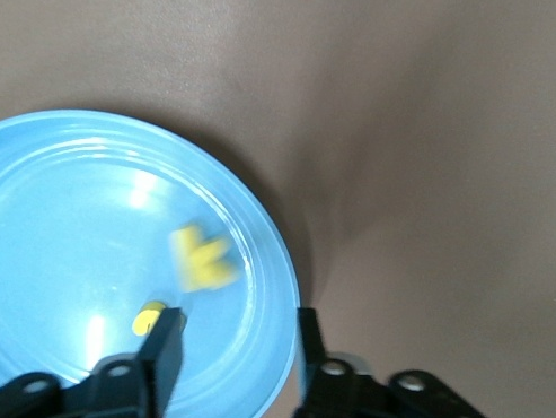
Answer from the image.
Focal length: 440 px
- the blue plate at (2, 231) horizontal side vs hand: left
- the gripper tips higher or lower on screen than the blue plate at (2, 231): lower
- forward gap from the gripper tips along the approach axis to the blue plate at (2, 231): 5.9 cm
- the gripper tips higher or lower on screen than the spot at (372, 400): higher
